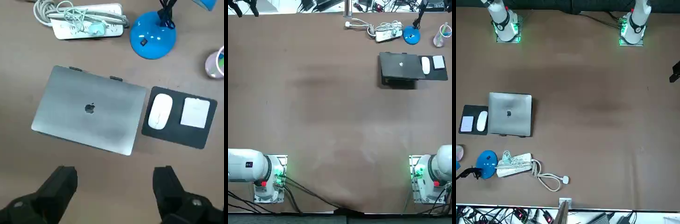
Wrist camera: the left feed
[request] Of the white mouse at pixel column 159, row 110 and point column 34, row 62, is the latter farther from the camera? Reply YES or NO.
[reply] YES
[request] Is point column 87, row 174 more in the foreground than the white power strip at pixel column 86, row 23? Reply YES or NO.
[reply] NO
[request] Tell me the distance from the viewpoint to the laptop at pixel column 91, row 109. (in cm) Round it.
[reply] around 55 cm
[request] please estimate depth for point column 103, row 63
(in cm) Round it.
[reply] around 58 cm
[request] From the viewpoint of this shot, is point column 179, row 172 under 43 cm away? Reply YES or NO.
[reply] NO
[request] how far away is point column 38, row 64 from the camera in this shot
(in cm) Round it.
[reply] around 62 cm
